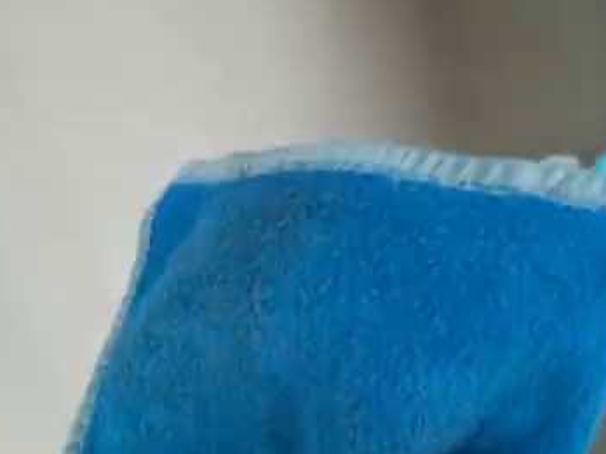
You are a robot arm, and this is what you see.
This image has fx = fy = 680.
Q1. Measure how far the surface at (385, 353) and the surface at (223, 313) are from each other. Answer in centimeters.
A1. Around 3.3cm, point to point.

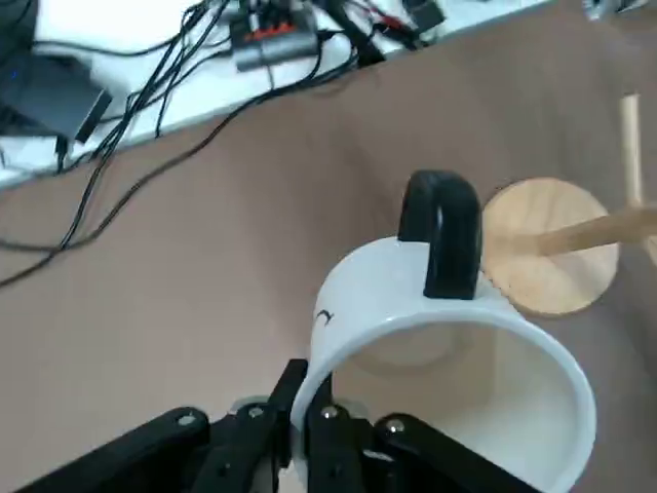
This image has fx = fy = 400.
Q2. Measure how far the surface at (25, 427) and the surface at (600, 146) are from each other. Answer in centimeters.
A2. Around 69.0cm, point to point.

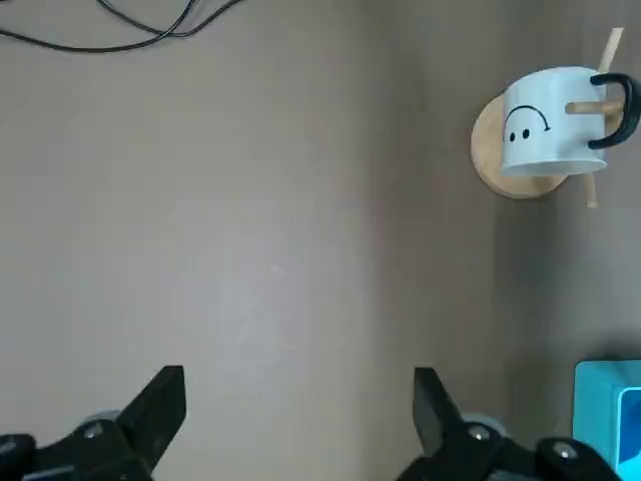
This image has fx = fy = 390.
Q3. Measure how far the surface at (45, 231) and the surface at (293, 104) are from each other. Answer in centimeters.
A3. Around 41.4cm, point to point.

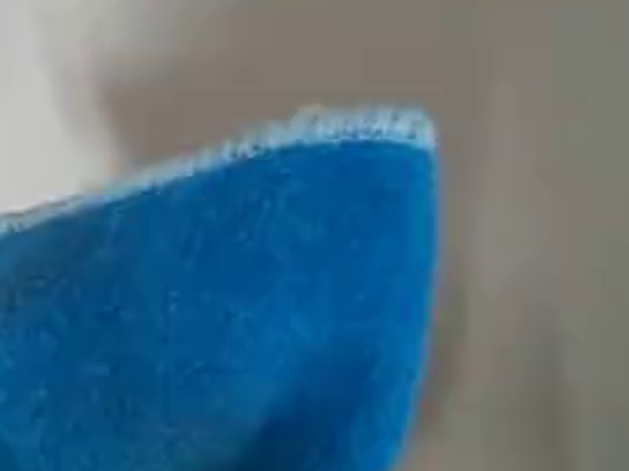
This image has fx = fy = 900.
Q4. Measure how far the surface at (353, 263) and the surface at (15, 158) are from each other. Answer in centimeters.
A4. Around 12.6cm, point to point.

